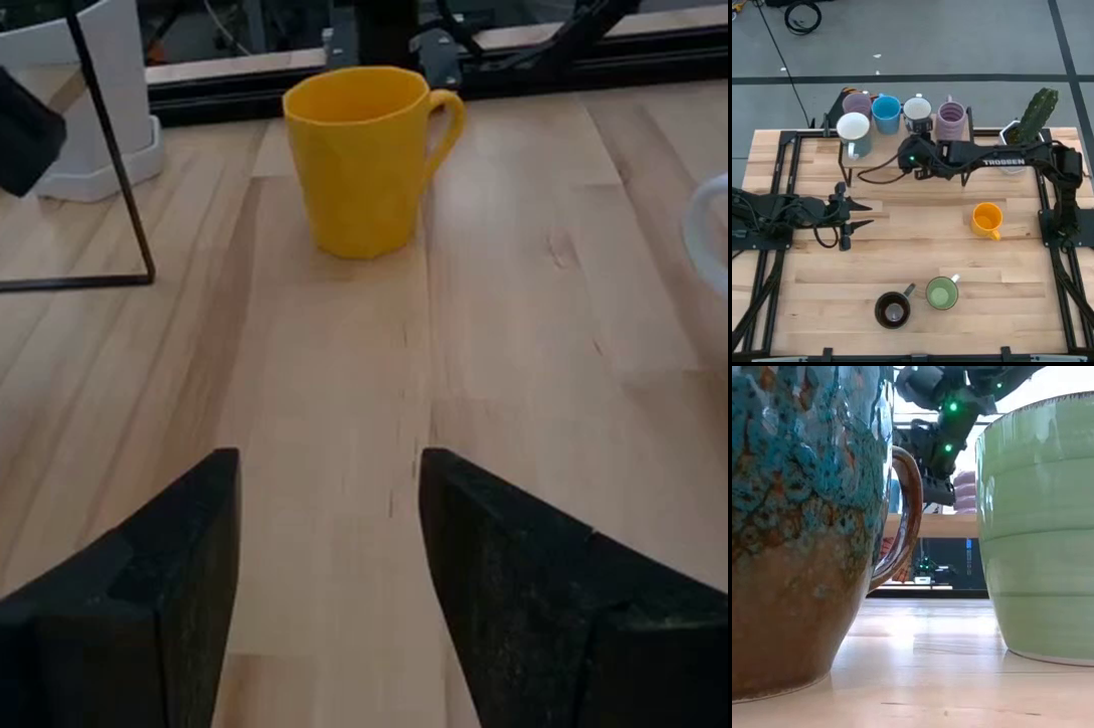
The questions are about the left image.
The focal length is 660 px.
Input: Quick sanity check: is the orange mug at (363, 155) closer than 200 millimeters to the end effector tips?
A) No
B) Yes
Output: A)
